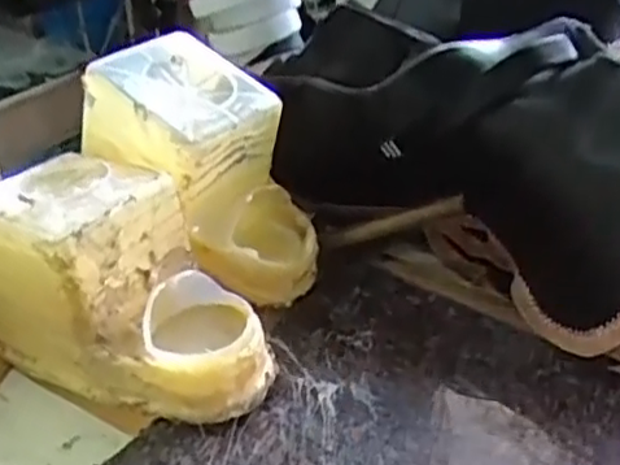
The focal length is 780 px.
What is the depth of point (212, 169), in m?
0.536
